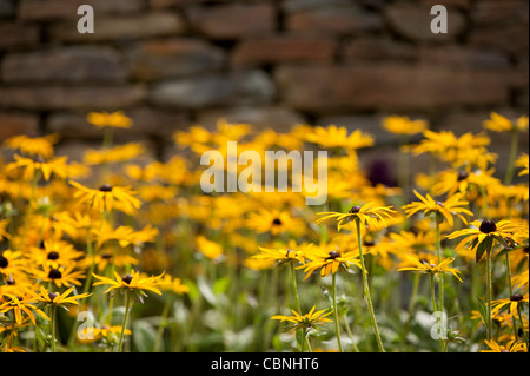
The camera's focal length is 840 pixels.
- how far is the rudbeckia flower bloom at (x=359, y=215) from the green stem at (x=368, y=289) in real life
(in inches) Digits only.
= 2.5
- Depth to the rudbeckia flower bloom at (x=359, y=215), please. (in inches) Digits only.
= 27.4
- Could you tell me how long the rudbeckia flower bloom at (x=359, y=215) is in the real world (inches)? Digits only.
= 2.6
